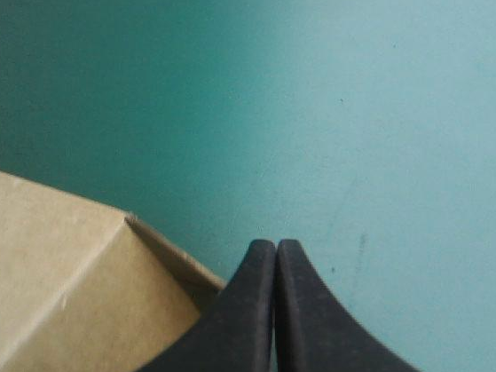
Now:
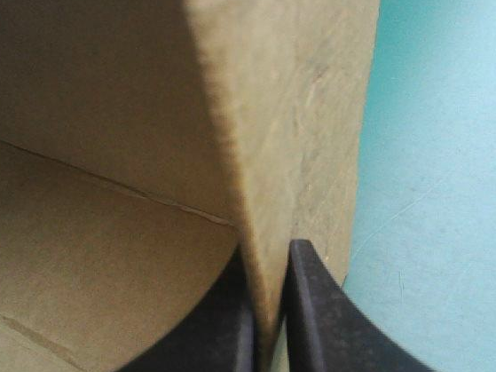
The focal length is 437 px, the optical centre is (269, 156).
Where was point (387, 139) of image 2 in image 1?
[231, 157]
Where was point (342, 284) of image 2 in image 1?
[226, 252]
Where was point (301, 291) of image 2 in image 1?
on the gripper
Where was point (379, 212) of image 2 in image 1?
[237, 204]
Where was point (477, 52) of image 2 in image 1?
[270, 82]
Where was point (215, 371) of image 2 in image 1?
on the gripper
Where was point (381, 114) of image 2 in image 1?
[224, 140]
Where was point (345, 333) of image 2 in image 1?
on the gripper
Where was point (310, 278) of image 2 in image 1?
on the gripper
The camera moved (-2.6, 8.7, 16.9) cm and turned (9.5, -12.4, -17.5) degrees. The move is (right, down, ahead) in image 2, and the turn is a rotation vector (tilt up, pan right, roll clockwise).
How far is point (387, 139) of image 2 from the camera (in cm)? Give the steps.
Match in image 1: (231, 157)
Lens distortion: small
With the camera's turn undone = (231, 157) rotated by (-9.5, 12.4, 17.5) degrees = (315, 232)
Parallax in y = 232 - 139 = 93 px
Pixels from centre = 232 - 156 = 76 px
Depth = (focal length · move down - pixels from centre · move ahead) / parallax = (437 · 8.7 - 76 · 16.9) / 93 = (3801.9 - 1284.4) / 93 = 2517.5 / 93 = 27.1 cm
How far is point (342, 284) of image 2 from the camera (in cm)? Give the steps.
Match in image 1: (226, 252)
Lens distortion: small
With the camera's turn undone = (226, 252) rotated by (-9.5, 12.4, 17.5) degrees = (280, 326)
Parallax in x = 280 - 342 = -62 px
Pixels from centre = 280 - 269 = 11 px
Depth = (focal length · move right - pixels from centre · move ahead) / parallax = (437 · (-2.6) - 11 · 16.9) / (-62) = (-1136.2 - 185.9) / (-62) = -1322.1 / (-62) = 21.3 cm
